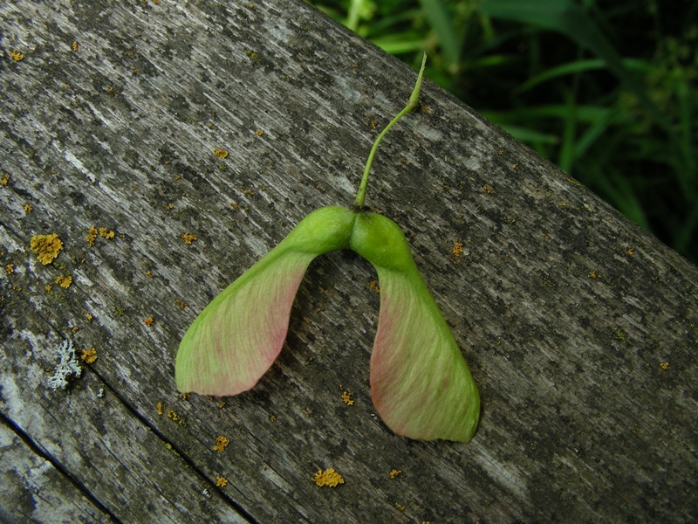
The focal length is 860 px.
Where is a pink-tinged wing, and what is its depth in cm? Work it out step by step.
Location: (255, 310)
Edges: (190, 390), (338, 207)
Size in the image = √((338 - 190)² + (390 - 207)²) = 235 px
Real size ≈ 3.2 cm
Depth = focal length × real size / size in the image = 860 × 3.2 / 235 = 11.7 cm
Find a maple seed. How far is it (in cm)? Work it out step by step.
Location: (402, 332)
Edges: (221, 293), (461, 356)
Size in the image = √((461 - 221)² + (356 - 293)²) = 248 px
Real size ≈ 3.4 cm
Depth = focal length × real size / size in the image = 860 × 3.4 / 248 = 11.8 cm
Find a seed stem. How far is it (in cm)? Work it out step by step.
Location: (382, 134)
Edges: (354, 203), (426, 53)
Size in the image = √((426 - 354)² + (203 - 53)²) = 166 px
Real size ≈ 2.2 cm
Depth = focal length × real size / size in the image = 860 × 2.2 / 166 = 11.4 cm
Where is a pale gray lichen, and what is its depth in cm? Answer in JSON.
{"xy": [64, 365], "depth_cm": 11.8}
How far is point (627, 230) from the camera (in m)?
0.124
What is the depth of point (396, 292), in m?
0.116
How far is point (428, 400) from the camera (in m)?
0.114
